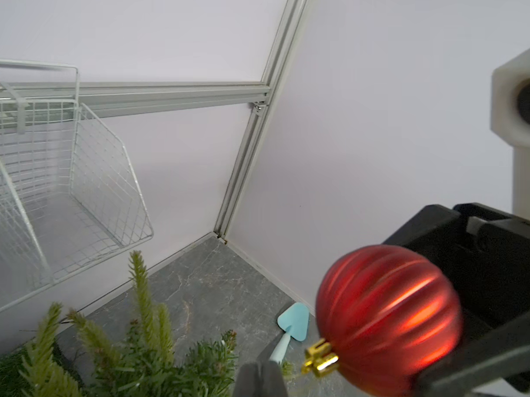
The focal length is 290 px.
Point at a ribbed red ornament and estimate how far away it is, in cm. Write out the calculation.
Position in the image: (389, 318)
Opposite edges: (338, 366), (432, 263)
Span in pixels = sqrt((432 - 338)^2 + (366 - 263)^2) = 139 px
Actual span ≈ 5.0 cm
Depth = focal length * actual span / span in pixels = 290 * 5.0 / 139 = 10.4 cm
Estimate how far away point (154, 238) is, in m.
0.650
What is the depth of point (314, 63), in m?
0.620
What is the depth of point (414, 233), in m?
0.149
